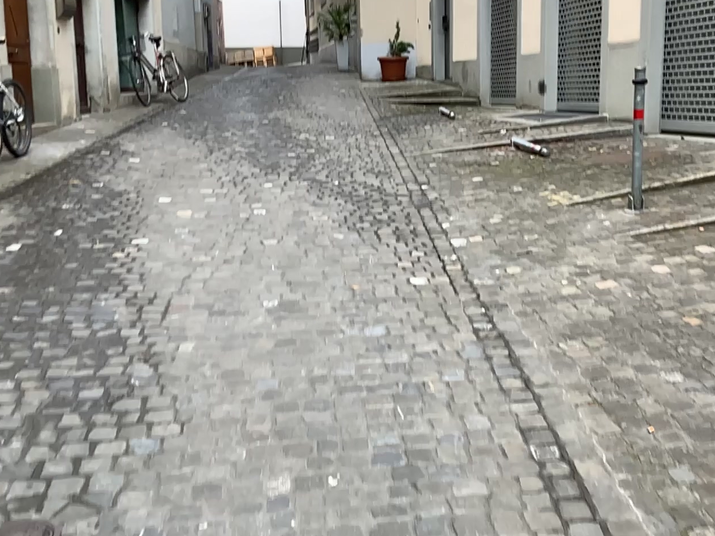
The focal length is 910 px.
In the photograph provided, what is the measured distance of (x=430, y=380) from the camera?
3.30 m

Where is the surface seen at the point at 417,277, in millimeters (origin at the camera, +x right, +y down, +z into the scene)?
(298, 47, 4499)

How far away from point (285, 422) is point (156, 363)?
0.73m

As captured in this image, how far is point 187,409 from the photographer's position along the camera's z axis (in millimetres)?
3098

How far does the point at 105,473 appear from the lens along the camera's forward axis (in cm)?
271

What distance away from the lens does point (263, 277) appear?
454 cm

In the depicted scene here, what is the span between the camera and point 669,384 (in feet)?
10.5

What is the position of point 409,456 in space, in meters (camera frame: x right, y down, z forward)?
(0.16, 0.57, 2.77)

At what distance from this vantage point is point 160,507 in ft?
8.30

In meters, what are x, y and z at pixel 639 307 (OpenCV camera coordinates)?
(1.24, 0.17, 3.96)

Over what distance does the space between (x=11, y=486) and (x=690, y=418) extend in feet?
6.91

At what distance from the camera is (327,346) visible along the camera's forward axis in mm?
3631

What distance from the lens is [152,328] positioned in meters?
3.85

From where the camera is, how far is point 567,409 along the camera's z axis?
305 cm
